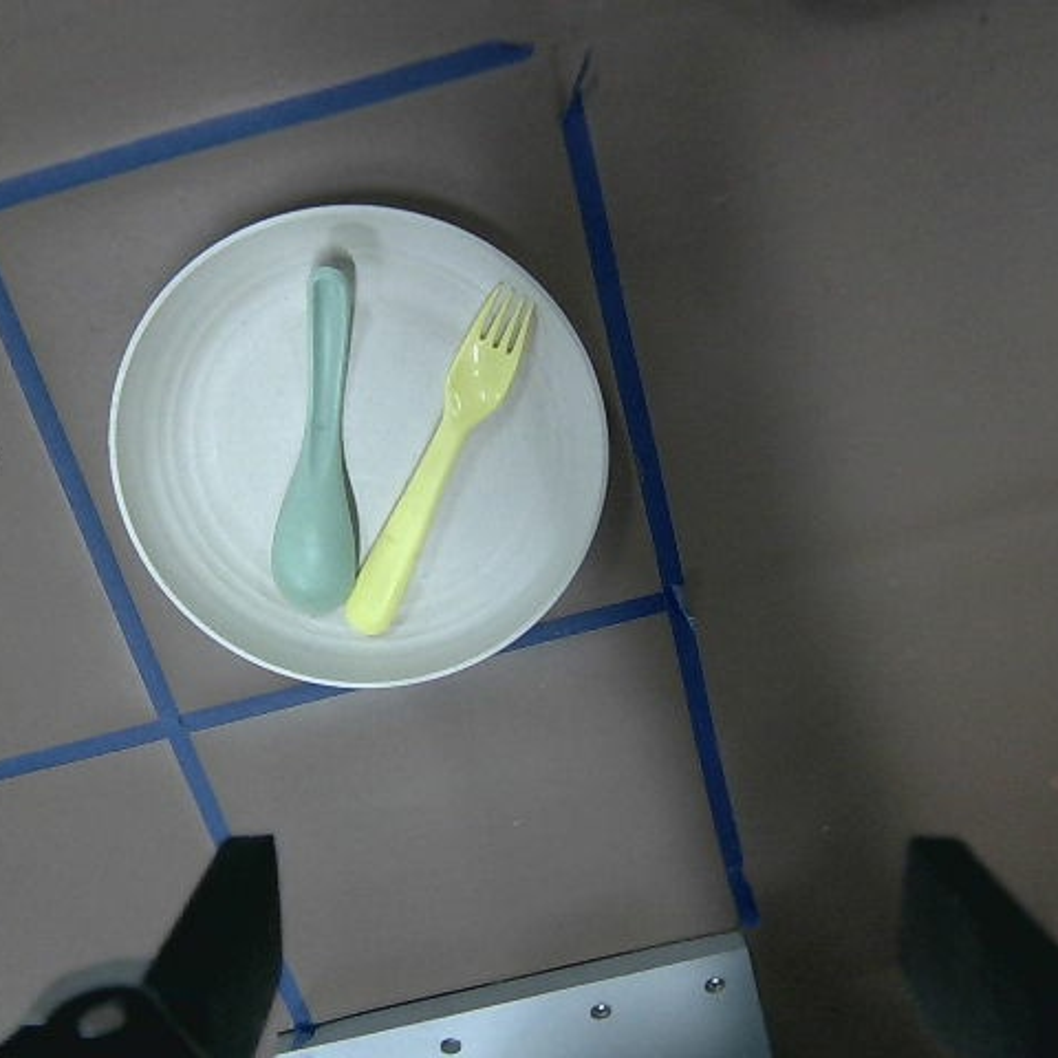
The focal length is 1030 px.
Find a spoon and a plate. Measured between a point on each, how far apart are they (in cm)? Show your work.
Spoon: at (314, 534), depth ≈ 42.8 cm
Plate: at (210, 384), depth ≈ 42.0 cm
Difference across the image ≈ 7.4 cm
Depth difference = 42.8 - 42.0 = 0.8 cm
Total distance = sqrt(difference across the image^2 + depth difference^2) = sqrt(7.4^2 + 0.8^2) = 7.4 cm
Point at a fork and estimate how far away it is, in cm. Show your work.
Pixel: (494, 342)
Edge pixels: (367, 634), (516, 293)
Apparent span = sqrt((516 - 367)^2 + (634 - 293)^2) = 372 px
Real span ≈ 15.9 cm
Distance = focal length * real span / apparent span = 1030 * 15.9 / 372 = 44.0 cm
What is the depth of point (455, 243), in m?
0.402
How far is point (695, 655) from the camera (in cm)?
47.4
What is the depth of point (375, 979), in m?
0.531
